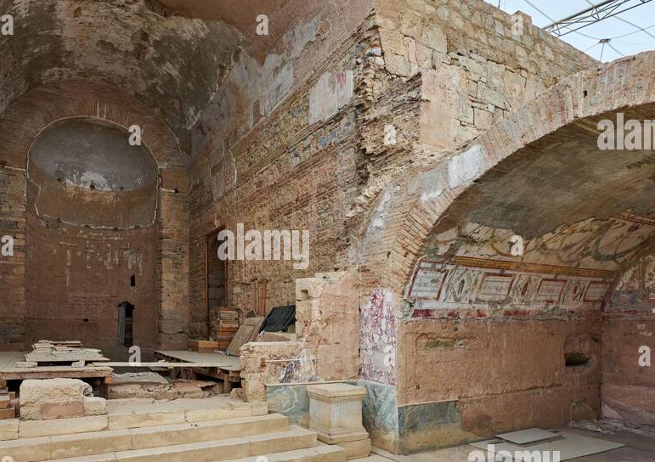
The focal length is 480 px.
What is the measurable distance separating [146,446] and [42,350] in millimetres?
3579

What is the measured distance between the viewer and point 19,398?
172 inches

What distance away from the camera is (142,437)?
4.34 meters

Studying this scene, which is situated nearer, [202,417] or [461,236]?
[202,417]

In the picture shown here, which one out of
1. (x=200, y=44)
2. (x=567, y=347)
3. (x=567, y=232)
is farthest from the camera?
(x=200, y=44)

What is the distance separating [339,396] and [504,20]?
7.52 meters

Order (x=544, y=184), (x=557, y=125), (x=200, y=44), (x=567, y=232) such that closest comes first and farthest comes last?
(x=557, y=125)
(x=544, y=184)
(x=567, y=232)
(x=200, y=44)

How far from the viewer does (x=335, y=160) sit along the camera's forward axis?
7777 mm

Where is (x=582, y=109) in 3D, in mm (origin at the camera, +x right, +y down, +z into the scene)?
(2106, -984, 4551)

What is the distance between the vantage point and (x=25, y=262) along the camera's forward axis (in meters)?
11.0

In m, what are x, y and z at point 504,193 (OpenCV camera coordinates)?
(1.87, -0.37, 5.62)

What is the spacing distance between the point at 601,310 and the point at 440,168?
4.78 meters

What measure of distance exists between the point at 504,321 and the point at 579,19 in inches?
548

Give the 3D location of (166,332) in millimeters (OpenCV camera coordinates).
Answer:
(-4363, 2750, 12330)

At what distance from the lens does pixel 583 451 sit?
638 centimetres

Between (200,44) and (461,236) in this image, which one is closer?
(461,236)

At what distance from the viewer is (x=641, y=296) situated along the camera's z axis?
825 centimetres

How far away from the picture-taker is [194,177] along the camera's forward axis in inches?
523

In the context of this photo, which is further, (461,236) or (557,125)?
(461,236)

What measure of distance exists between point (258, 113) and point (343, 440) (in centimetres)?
695

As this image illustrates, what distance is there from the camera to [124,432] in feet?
14.2

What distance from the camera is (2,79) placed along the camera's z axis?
10272 mm

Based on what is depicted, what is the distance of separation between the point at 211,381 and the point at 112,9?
8.29 meters
